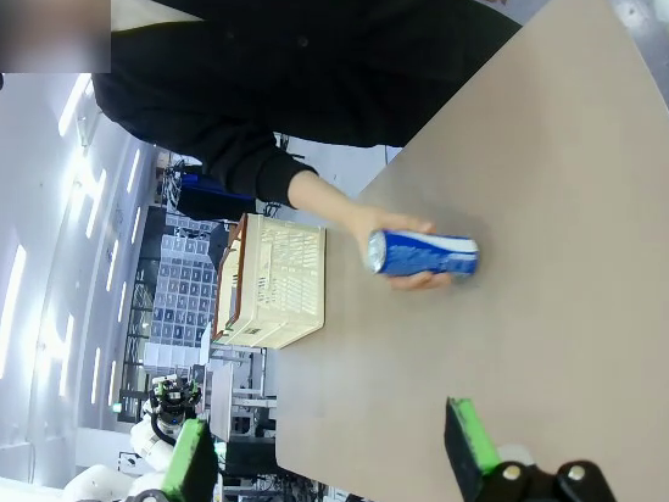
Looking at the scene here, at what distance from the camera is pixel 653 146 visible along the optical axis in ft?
1.075

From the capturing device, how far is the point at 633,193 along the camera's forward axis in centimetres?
34.8

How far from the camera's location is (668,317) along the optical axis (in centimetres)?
30.0

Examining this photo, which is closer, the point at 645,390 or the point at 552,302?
the point at 645,390

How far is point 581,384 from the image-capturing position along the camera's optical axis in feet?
1.222

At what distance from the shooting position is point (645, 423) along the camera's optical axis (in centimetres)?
29.8

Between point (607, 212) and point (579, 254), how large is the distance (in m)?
0.053

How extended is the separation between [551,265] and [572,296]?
0.155ft

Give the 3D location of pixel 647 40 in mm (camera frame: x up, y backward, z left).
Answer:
(799, -1223, -1165)

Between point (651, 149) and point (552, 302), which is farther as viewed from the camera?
point (552, 302)

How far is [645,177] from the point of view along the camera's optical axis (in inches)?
13.18

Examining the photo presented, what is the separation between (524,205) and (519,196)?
1.6 cm

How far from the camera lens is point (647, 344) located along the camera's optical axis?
1.031ft

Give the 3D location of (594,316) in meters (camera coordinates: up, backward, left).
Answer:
(-0.059, -0.374, -0.250)

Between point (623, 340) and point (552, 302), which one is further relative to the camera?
point (552, 302)

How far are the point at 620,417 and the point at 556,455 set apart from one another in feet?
0.283

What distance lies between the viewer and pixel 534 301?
45.5 cm
